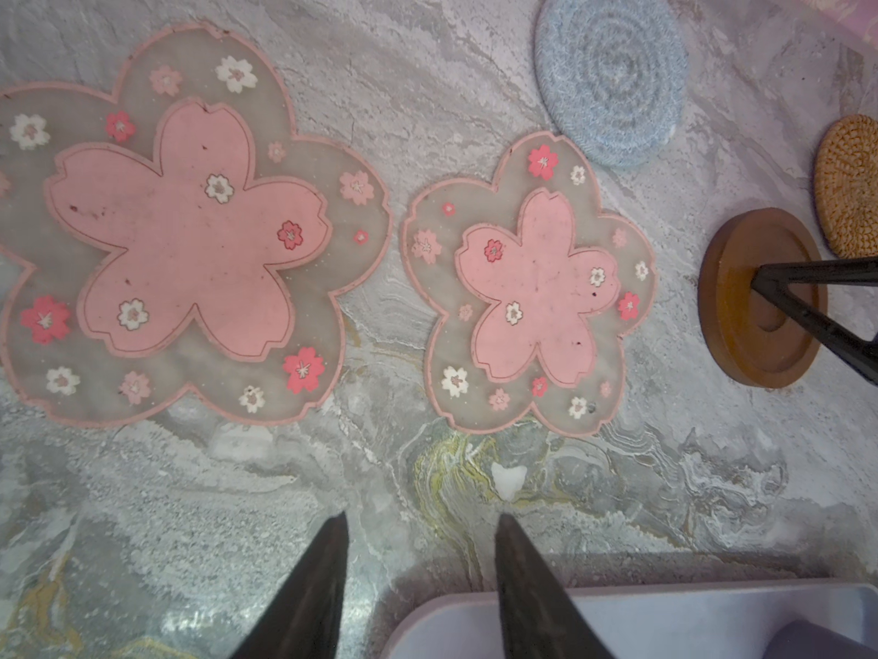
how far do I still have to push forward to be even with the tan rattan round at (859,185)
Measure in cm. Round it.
23 centimeters.
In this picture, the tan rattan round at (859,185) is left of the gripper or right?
Right.
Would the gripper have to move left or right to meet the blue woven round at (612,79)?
Right.
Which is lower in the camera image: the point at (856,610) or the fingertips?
The point at (856,610).
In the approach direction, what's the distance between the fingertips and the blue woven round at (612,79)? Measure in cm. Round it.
18 centimeters.
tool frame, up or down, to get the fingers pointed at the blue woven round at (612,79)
Up.
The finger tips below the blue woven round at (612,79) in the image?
Yes.
